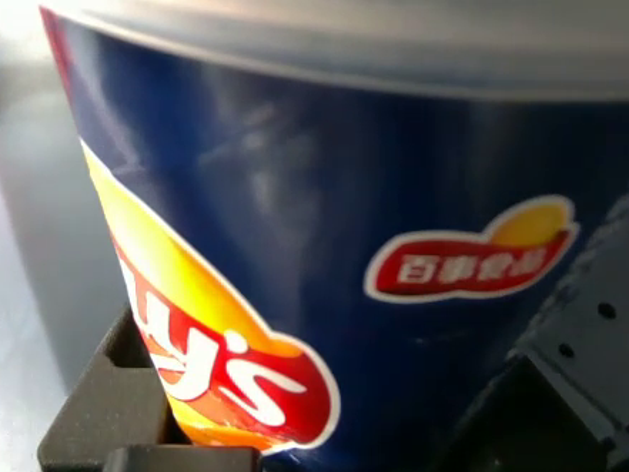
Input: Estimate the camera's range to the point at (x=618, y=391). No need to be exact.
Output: 0.17 metres.
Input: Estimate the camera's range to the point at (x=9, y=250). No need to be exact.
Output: 0.29 metres.
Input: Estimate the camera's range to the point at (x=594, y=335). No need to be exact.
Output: 0.17 metres.
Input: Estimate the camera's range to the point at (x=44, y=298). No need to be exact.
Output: 0.26 metres.
